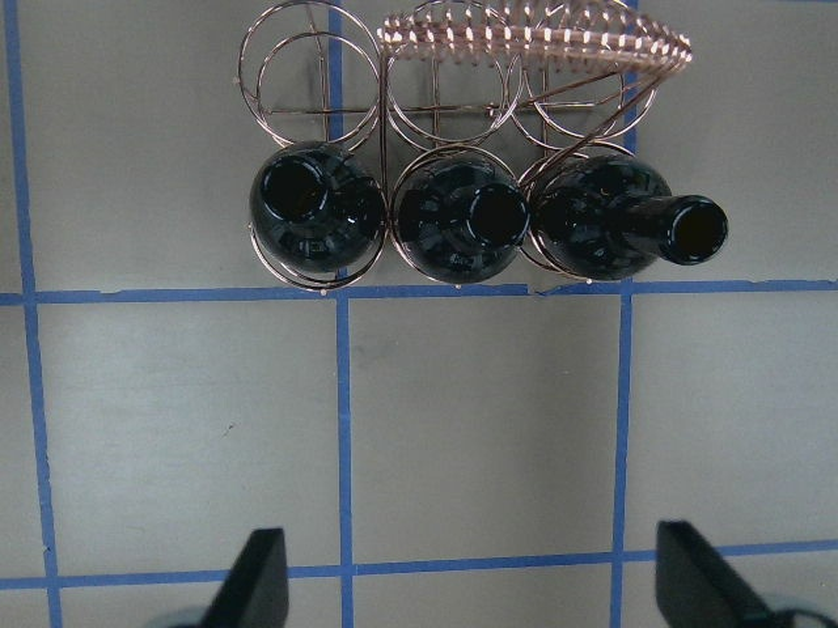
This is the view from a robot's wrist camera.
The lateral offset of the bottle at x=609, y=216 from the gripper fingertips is 3.4 inches right.
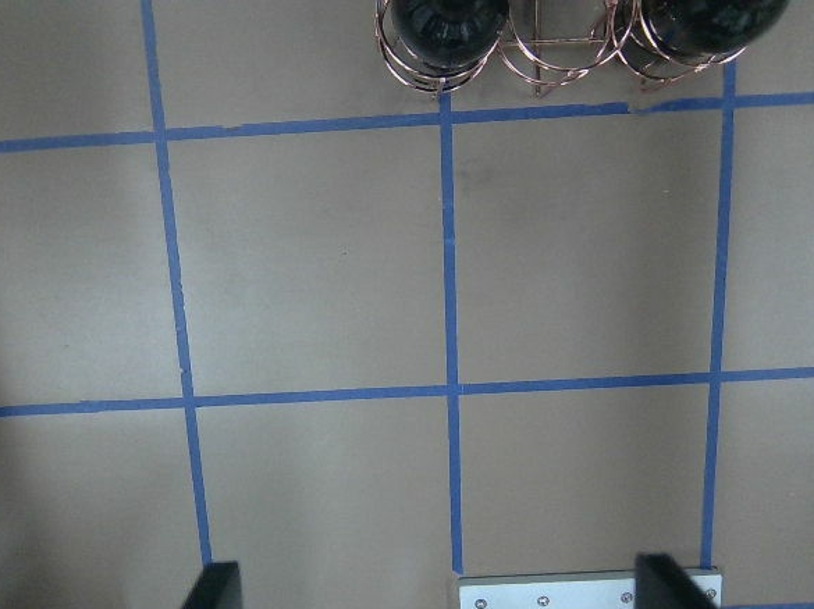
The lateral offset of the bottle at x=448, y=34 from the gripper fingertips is 0.9 inches right.
